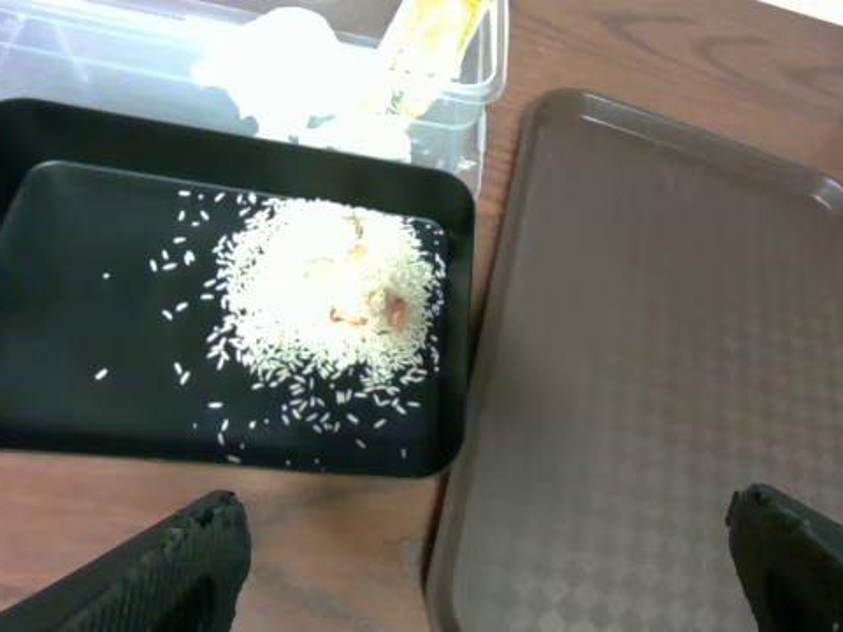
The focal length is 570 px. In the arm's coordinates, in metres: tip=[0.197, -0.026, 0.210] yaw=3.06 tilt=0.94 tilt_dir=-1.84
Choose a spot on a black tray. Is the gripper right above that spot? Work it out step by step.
Black tray: at (50, 209)
Going straight down, the gripper lands at: (371, 569)
Error right in the picture ≈ -0.199 m
Error up in the picture ≈ 0.181 m
Picture right, in the arm's axes = (cos(yaw), sin(yaw)) = (cos(3.06), sin(3.06)) = (-0.997, 0.082)
Picture up, in the arm's axes = (-sin(yaw), cos(yaw)) = (-0.082, -0.997)
Move = error right × picture right + error up × picture up = -0.199 × (-0.997, 0.082) + 0.181 × (-0.082, -0.997) = (0.184, -0.197) m
Target = tip + move = (0.197, -0.026) + (0.184, -0.197) = (0.381, -0.223) m
Distance to move = √(0.184² + (-0.197)²) = 0.270 m
Lined up (within 0.02 m)? 0.270 ≥ 0.02, so no
